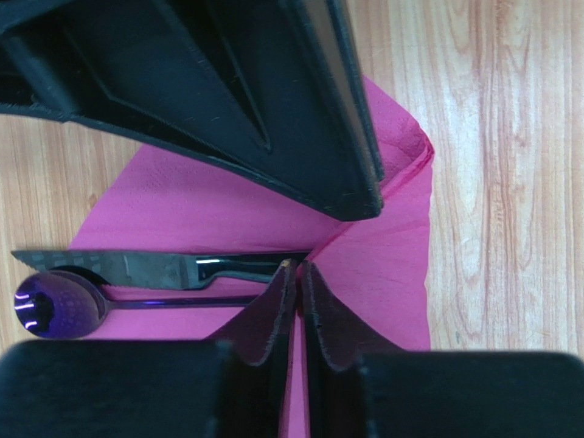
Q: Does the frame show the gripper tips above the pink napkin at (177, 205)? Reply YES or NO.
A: NO
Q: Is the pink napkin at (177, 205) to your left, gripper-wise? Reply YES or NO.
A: YES
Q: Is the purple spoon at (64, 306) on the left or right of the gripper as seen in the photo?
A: left
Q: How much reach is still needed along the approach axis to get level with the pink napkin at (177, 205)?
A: ~4.9 cm
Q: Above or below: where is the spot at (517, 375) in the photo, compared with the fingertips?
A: below
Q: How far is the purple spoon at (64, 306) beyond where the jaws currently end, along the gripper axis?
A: ~1.1 cm
